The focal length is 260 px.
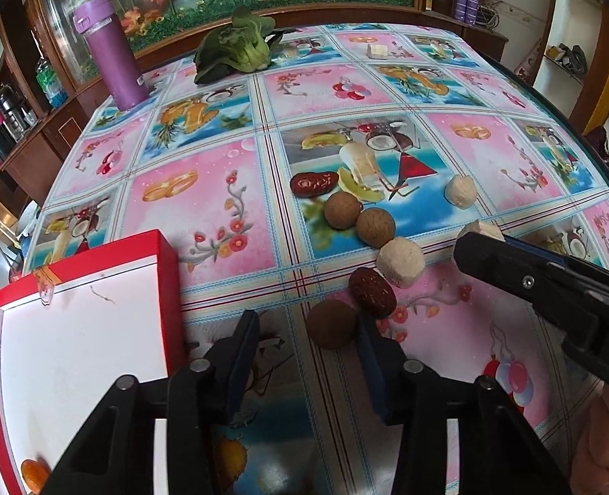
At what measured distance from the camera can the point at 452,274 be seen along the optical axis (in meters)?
0.136

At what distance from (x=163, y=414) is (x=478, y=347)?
15.1cm

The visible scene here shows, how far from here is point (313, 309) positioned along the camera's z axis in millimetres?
115

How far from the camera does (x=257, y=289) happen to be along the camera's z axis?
143mm

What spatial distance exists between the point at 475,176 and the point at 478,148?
4.6 cm

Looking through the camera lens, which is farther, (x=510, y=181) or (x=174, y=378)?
(x=510, y=181)

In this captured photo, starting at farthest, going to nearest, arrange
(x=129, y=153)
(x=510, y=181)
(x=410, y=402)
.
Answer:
(x=129, y=153)
(x=510, y=181)
(x=410, y=402)

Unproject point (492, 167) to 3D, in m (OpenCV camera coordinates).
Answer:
(0.168, -0.072, 0.179)

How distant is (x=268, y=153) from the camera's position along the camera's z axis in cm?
19.9

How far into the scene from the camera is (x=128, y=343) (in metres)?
0.124

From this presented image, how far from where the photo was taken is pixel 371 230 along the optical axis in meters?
0.136

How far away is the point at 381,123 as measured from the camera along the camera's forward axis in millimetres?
210

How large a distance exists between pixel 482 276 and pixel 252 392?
120 mm

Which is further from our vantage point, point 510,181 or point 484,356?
point 510,181

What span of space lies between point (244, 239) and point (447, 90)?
0.310 m

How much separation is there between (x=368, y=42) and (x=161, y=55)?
98.5 centimetres

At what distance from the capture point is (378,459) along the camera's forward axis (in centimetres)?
9.0

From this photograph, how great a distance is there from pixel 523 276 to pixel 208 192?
19.7 cm

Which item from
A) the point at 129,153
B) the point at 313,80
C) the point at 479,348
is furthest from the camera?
the point at 313,80

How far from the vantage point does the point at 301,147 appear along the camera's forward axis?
0.198 meters

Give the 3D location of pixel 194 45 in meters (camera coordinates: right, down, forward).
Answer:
(-0.477, -0.883, 0.797)

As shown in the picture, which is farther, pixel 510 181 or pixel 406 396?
pixel 510 181

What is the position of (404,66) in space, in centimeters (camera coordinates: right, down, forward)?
(14.5, -26.5, 29.0)
